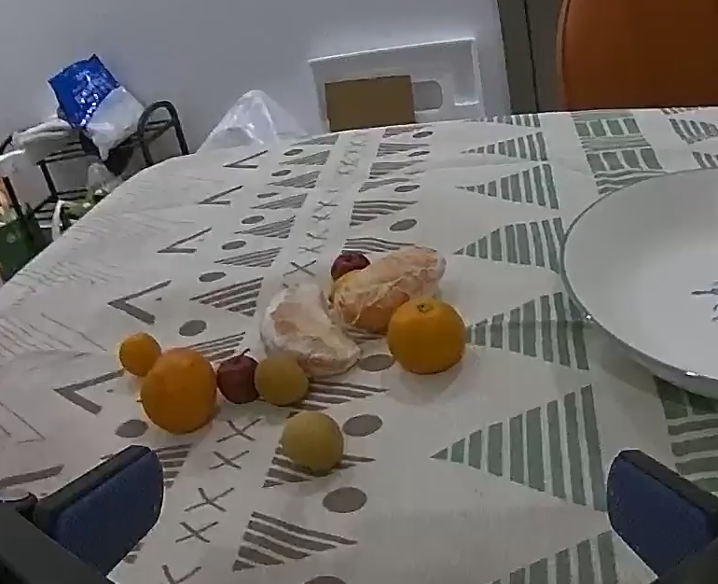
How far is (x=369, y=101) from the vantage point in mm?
1865

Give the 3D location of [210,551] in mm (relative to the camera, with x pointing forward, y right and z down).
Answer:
(272, -63, 108)

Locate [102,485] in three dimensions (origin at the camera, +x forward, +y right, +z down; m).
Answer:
(0.107, -0.043, 0.032)

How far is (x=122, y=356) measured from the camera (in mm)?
395

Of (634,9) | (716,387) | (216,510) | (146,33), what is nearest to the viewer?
(716,387)

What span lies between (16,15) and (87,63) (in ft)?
1.207

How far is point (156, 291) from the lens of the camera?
467 mm

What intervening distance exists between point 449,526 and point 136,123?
1.957 metres

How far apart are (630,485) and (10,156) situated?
7.462 ft

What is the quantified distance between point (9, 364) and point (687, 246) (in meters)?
0.442

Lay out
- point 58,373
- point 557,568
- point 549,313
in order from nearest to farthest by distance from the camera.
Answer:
1. point 557,568
2. point 549,313
3. point 58,373

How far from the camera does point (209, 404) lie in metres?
0.343

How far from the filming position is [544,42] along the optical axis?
5.607 feet

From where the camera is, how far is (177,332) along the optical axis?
17.11 inches

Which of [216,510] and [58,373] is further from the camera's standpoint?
[58,373]

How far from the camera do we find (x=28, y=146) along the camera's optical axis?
2.013 meters

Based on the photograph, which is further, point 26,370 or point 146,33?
point 146,33

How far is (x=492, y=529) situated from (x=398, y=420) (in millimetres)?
81

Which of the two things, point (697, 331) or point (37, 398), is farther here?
point (37, 398)

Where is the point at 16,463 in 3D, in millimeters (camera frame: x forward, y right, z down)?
(343, -190, 94)

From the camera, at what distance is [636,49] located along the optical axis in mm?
756

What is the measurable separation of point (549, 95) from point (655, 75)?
3.480 ft

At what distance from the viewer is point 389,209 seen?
50.2cm
